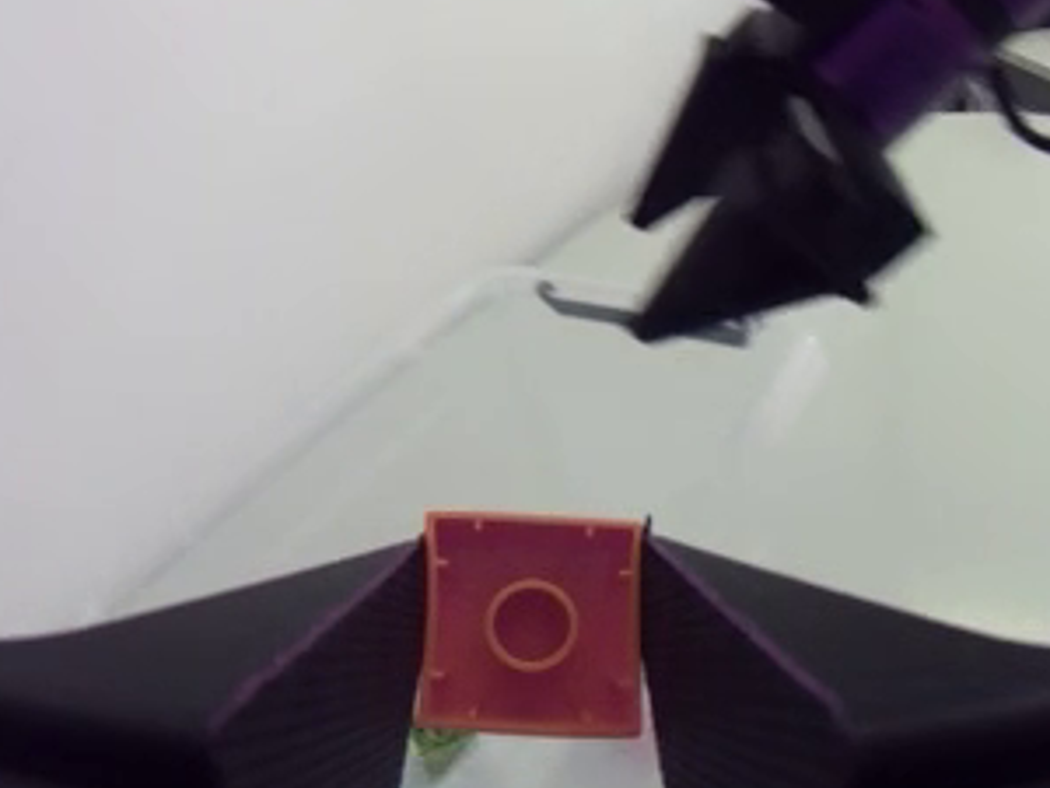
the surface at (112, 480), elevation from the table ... 8.1 cm.
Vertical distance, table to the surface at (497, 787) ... 0.0 cm.
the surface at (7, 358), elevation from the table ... 20.3 cm.
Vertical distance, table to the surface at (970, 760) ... 31.2 cm.
